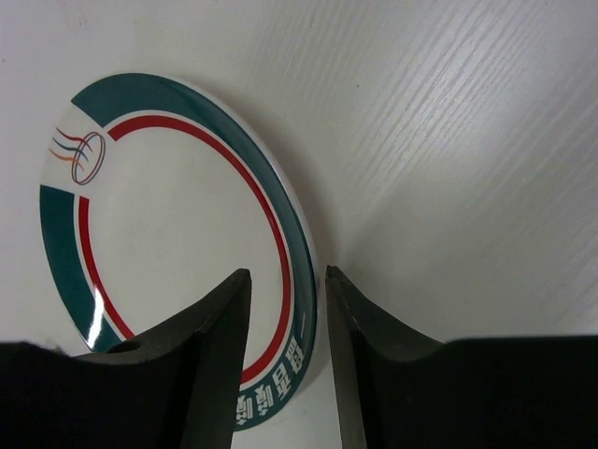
**What is the remaining forward travel for the fingers to reach the plate at (x=177, y=234) (centimetres)? Leave out the unit.**
4.9

**what sideways move puts the gripper in line with the plate at (x=177, y=234) (centimetres)? Leave out the unit. Count right as positive.**
-6.4

